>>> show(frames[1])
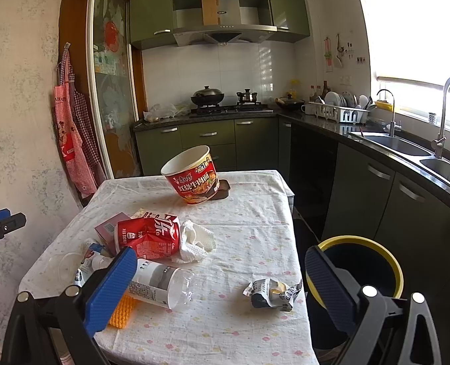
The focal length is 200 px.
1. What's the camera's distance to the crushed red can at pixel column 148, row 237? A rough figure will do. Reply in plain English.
It's 304 millimetres away.
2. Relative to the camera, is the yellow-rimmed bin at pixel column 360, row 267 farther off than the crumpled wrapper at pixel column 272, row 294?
Yes.
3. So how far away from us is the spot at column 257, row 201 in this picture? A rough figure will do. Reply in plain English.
I'd say 524 millimetres.
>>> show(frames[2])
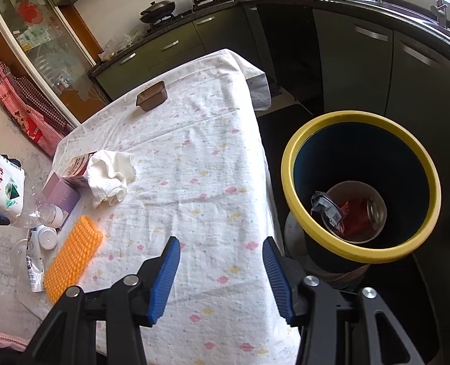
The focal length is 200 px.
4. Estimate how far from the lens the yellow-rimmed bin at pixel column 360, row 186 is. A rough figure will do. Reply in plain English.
338 millimetres or so.
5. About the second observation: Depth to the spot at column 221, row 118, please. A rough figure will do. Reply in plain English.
Its depth is about 276 millimetres.
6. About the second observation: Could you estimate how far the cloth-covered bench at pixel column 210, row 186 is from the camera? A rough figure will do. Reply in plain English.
Somewhere near 213 millimetres.
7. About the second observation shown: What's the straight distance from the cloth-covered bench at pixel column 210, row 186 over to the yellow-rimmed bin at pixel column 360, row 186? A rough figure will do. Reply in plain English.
They're about 310 millimetres apart.
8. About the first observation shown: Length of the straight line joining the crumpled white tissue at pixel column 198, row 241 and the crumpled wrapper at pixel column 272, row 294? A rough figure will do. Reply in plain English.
approx 181 millimetres
